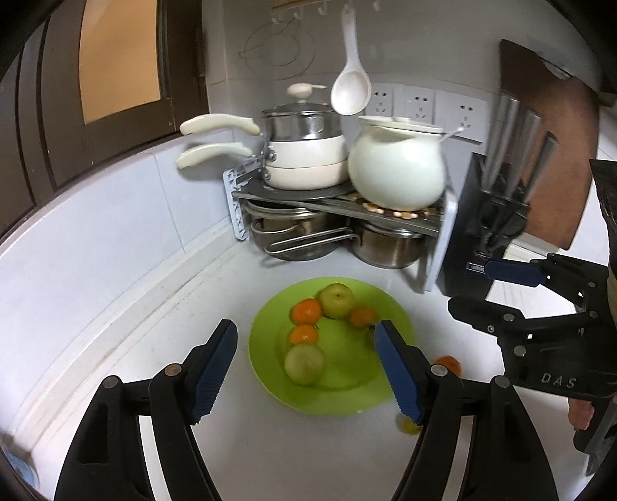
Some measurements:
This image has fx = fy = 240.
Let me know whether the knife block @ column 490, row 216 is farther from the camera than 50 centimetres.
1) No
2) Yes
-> 1
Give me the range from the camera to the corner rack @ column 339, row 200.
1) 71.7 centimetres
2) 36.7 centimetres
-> 2
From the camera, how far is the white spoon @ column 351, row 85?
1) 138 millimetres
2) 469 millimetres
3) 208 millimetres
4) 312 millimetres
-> 4
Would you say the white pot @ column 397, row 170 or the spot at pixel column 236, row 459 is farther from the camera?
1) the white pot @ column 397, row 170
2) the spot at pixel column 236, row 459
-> 1
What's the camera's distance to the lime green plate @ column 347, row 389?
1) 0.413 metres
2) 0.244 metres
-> 2
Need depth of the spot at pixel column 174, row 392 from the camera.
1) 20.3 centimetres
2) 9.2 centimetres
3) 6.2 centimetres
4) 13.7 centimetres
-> 3
